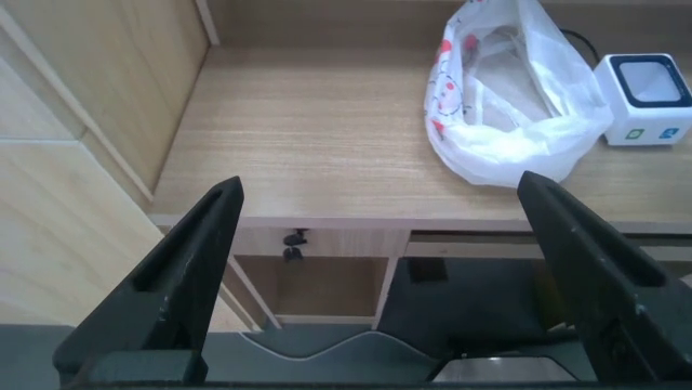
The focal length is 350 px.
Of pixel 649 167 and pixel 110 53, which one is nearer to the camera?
pixel 110 53

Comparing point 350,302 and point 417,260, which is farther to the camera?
point 417,260

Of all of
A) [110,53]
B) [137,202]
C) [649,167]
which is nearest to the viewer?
[110,53]

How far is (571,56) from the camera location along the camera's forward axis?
1.662 feet

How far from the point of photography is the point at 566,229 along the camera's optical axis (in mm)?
103

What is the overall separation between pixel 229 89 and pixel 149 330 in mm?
521

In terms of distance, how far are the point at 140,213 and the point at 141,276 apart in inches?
16.03

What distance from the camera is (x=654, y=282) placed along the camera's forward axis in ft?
0.269

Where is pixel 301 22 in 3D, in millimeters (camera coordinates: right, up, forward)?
(-83, 325, 637)

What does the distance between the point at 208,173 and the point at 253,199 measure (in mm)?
73

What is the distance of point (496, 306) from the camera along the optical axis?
109.4 centimetres

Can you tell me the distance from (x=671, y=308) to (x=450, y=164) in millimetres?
375

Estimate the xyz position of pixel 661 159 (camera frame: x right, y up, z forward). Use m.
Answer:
(0.420, 0.060, 0.479)

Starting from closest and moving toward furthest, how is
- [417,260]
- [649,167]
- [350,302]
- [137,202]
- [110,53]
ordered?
[110,53], [137,202], [649,167], [350,302], [417,260]

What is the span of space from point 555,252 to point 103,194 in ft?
1.490

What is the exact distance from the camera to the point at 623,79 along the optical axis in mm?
467

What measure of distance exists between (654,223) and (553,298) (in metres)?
0.675

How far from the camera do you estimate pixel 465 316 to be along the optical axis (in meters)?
1.076

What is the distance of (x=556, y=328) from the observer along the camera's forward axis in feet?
3.426

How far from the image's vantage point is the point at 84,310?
2.714 feet

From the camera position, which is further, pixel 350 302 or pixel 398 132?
pixel 350 302

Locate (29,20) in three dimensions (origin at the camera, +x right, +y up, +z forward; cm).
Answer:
(-24.1, 14.0, 26.9)

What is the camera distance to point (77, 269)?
607mm
